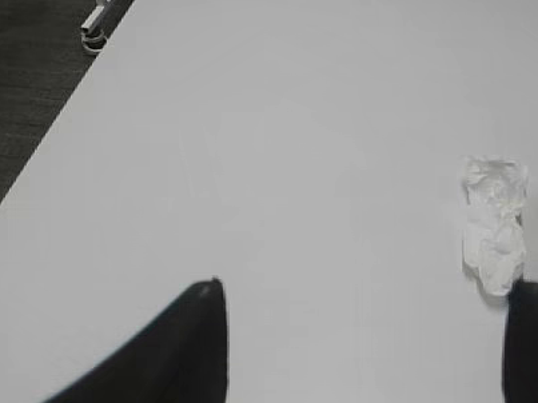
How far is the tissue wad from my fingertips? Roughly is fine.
13in away.
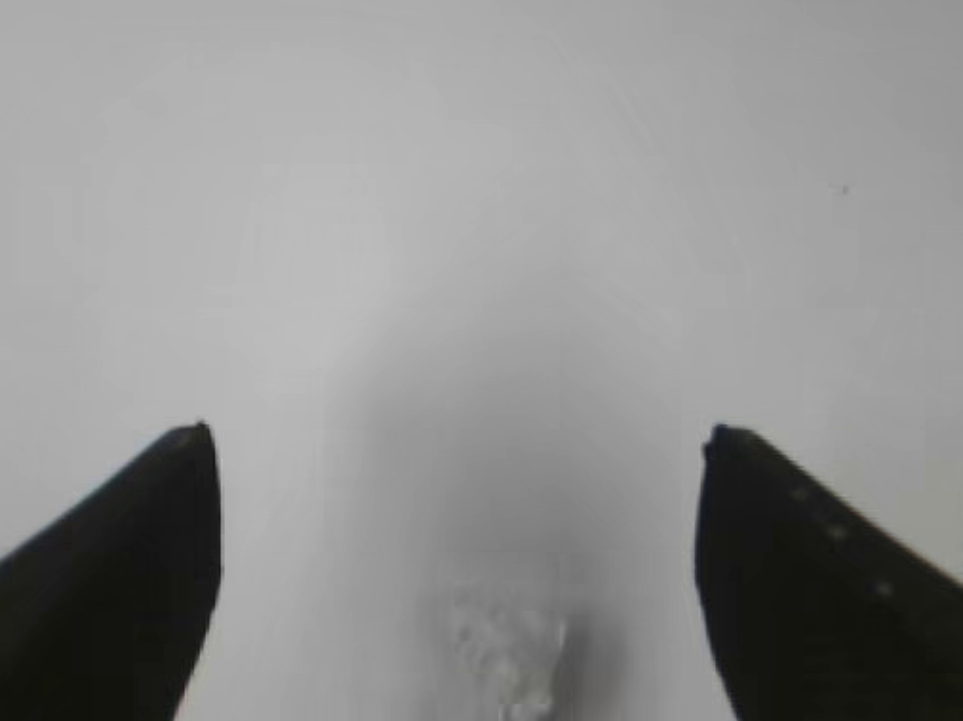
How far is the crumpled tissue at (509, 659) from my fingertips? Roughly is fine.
10in away.
